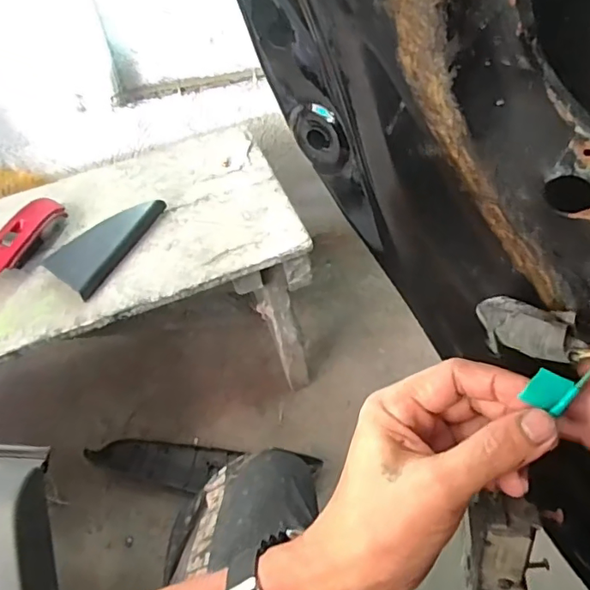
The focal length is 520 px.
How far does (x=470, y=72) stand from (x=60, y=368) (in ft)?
3.615

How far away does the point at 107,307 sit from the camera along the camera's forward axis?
0.687 meters

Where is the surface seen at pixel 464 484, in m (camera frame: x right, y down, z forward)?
(0.075, 0.083, 0.229)

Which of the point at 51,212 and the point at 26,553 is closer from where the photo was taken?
the point at 26,553

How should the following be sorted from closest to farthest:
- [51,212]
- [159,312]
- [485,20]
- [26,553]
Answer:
[485,20] → [26,553] → [51,212] → [159,312]

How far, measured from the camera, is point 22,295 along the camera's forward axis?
703 mm

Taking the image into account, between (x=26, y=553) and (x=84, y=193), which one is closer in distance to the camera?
(x=26, y=553)

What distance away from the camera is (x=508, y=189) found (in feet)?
0.752

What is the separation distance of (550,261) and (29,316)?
639 millimetres

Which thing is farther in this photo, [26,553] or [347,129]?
[26,553]

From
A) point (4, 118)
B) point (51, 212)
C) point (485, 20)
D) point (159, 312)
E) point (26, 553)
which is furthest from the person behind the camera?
point (159, 312)

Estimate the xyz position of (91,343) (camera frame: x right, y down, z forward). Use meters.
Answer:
(-0.431, 0.102, 1.100)

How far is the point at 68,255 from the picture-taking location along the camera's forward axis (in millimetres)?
726

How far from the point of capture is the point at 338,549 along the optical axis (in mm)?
241

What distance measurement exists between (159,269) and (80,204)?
200mm

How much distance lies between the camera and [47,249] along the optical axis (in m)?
0.744

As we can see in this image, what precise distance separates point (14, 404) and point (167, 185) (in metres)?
0.598

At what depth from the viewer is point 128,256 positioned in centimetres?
72.8

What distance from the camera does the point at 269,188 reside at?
0.780 m

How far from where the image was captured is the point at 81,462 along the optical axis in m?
0.960

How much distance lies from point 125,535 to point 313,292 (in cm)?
60.9

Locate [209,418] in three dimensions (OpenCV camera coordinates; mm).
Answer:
(-166, 239, 1009)

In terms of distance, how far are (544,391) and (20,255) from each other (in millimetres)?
707
